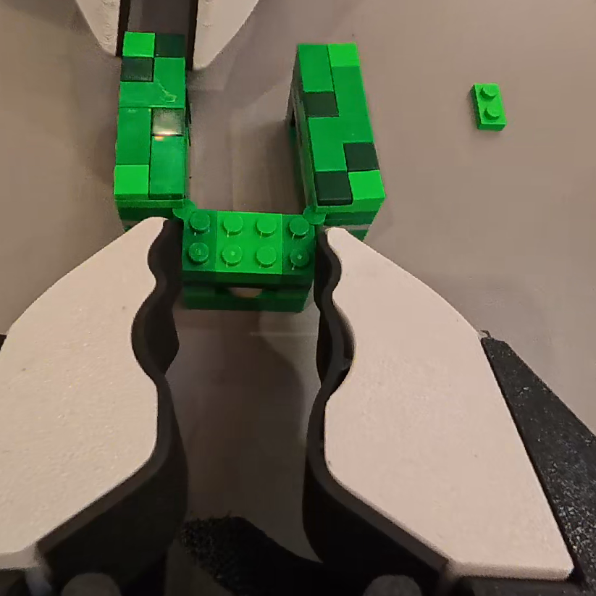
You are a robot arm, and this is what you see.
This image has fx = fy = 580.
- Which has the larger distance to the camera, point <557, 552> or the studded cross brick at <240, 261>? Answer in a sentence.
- The studded cross brick at <240, 261> is further away.
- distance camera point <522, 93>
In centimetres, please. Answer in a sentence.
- It's roughly 19.8 centimetres from the lens.
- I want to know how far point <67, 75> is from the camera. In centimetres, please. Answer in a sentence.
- It's 18.0 centimetres away.
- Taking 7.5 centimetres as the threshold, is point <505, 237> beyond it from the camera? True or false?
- true
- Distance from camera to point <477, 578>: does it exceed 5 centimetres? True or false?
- true
